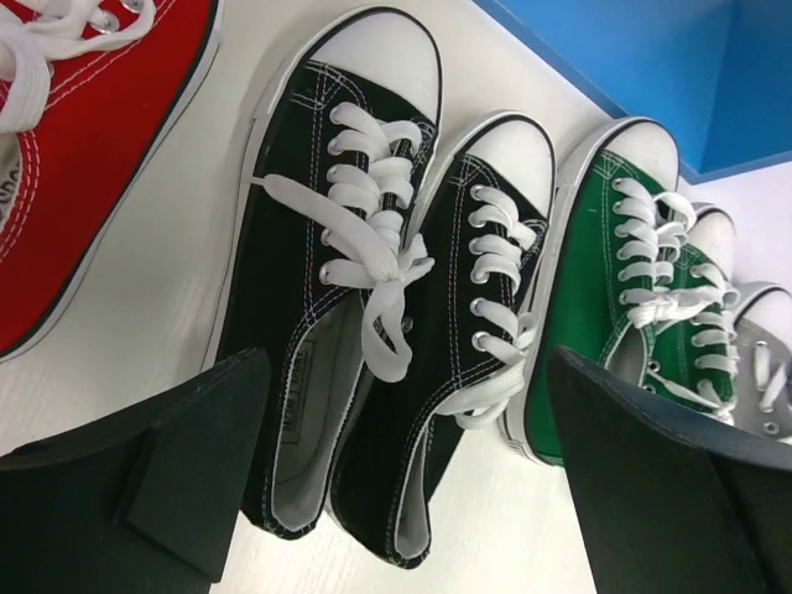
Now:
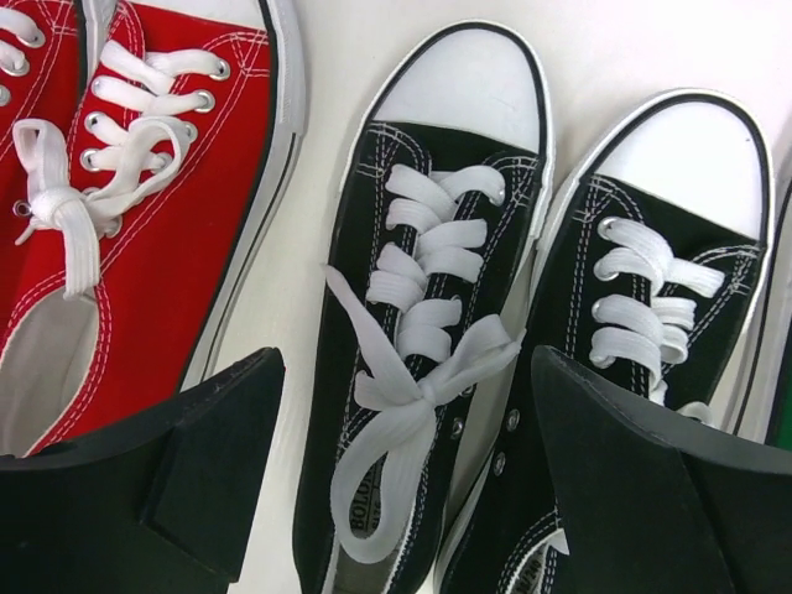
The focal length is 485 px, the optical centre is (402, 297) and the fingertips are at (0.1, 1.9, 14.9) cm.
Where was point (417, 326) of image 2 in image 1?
[385, 229]
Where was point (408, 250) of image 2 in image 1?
[365, 172]
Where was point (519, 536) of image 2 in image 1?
[424, 401]
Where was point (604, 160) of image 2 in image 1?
[472, 145]
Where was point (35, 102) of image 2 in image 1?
out of view
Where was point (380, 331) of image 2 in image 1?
[366, 225]
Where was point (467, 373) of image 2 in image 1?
[414, 269]
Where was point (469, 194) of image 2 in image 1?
[403, 141]
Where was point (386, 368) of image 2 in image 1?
[377, 252]
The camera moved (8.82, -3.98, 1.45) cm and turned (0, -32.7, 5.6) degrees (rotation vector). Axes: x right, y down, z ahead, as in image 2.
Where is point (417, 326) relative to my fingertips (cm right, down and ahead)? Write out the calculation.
In image 1: (385, 229)
Lens distortion: small
Without the rotation = (385, 229) rotated by (0, 32.7, -5.6) degrees = (681, 205)
Disparity in x = 681 - 417 = 264 px
Pixels from centre = 681 - 402 = 279 px
Depth = (focal length · move right - pixels from centre · move ahead) / disparity = (485 · 8.82 - 279 · 1.45) / 264 = (4277.7 - 404.55) / 264 = 3873.15 / 264 = 14.7 cm
Right of the camera = (x - centre x) · depth / focal length = (417 - 402) · 14.7 / 485 = 0.5 cm
Down from the camera = (y - centre y) · depth / focal length = (326 - 297) · 14.7 / 485 = 0.9 cm
From the fingertips = (right, down, depth) - fingertips = (0.5, 0.9, 14.7) - (0.1, 1.9, 14.9) = (0.4, -1.0, -0.2) cm
Between the fingers? maybe
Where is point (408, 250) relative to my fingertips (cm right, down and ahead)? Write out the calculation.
In image 1: (365, 172)
Lens distortion: small
Without the rotation = (365, 172) rotated by (0, 32.7, -5.6) degrees = (648, 146)
Disparity in x = 648 - 408 = 240 px
Pixels from centre = 648 - 402 = 246 px
Depth = (focal length · move right - pixels from centre · move ahead) / disparity = (485 · 8.82 - 246 · 1.45) / 240 = (4277.7 - 356.7) / 240 = 3921 / 240 = 16.3 cm
Right of the camera = (x - centre x) · depth / focal length = (408 - 402) · 16.3 / 485 = 0.2 cm
Down from the camera = (y - centre y) · depth / focal length = (250 - 297) · 16.3 / 485 = -1.6 cm
From the fingertips = (right, down, depth) - fingertips = (0.2, -1.6, 16.3) - (0.1, 1.9, 14.9) = (0.1, -3.5, 1.4) cm
Between the fingers? no
